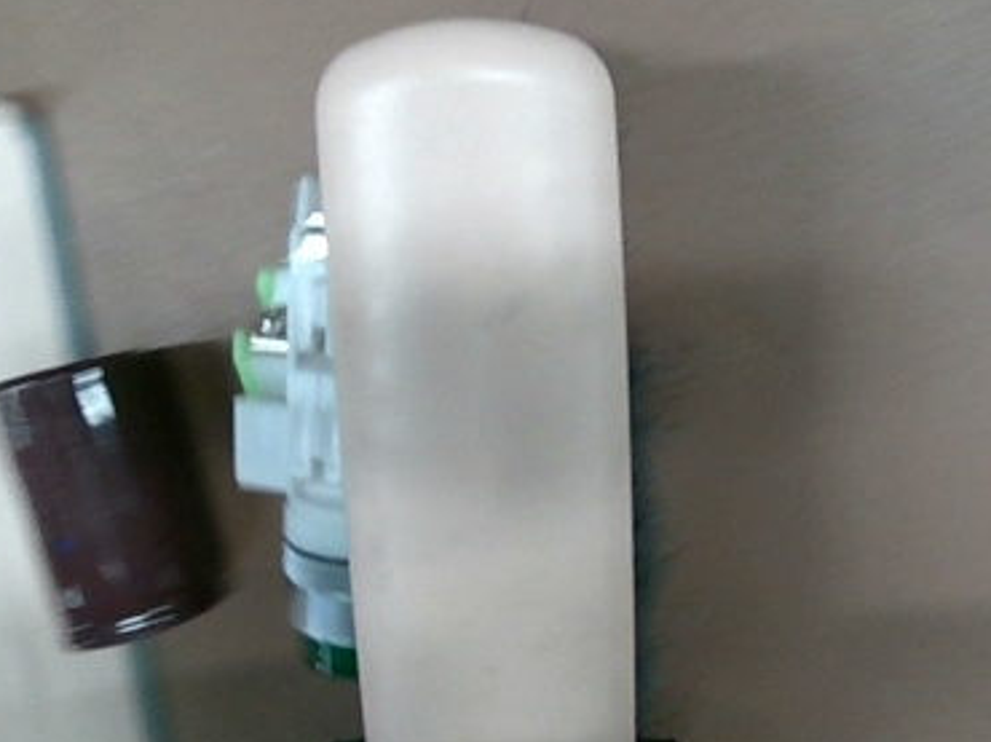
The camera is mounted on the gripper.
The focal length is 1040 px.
How long is the block seen at <111, 499> in reality? Answer: Roughly 5.0cm.
What's the minimum gripper opening that fits around the block seen at <111, 499>? Answer: Around 2.9cm, I'd say.
